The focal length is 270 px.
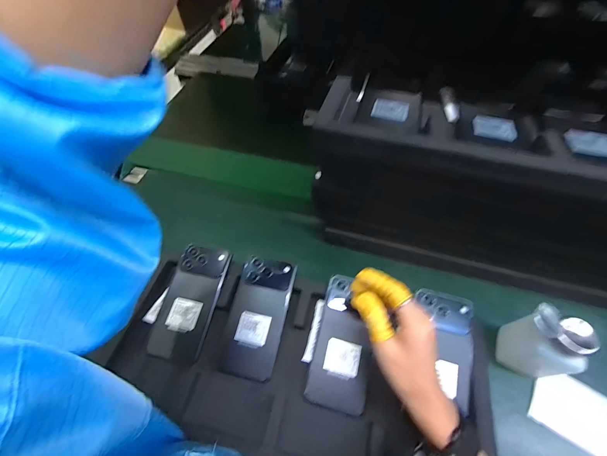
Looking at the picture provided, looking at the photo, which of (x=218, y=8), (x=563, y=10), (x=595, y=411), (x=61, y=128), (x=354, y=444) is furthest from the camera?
(x=218, y=8)

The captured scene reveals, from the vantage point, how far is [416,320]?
247 mm

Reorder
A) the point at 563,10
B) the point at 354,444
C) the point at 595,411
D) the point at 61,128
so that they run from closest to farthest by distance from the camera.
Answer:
1. the point at 61,128
2. the point at 354,444
3. the point at 595,411
4. the point at 563,10

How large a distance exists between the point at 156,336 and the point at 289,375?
18.7 cm

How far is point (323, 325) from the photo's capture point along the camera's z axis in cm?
35.9

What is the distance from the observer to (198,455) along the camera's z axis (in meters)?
0.214

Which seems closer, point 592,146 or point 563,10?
point 592,146

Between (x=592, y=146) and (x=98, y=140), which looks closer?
(x=98, y=140)

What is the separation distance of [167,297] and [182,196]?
1.109 feet

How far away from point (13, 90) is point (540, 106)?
490mm

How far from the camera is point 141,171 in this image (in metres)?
0.562

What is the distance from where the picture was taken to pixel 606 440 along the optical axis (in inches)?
12.75

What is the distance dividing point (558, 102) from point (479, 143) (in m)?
0.176

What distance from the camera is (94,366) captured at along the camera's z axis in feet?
0.525

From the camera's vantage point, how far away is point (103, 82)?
12.6 centimetres

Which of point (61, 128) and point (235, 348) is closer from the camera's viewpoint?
point (61, 128)

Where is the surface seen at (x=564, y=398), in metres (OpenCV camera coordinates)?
(0.380, 0.247, 0.390)

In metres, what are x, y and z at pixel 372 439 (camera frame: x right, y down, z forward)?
(0.077, 0.234, 0.297)

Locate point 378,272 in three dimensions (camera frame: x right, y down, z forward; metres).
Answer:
(0.079, 0.047, 0.285)

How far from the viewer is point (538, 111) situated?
33.3 cm

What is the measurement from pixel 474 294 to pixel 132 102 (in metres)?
0.485

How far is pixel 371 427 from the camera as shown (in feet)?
0.998
